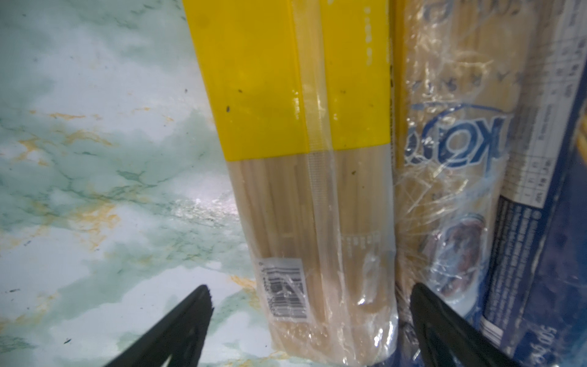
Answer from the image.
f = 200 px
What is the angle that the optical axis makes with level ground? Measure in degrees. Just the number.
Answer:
71
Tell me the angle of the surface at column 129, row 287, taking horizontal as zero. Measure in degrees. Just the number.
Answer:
0
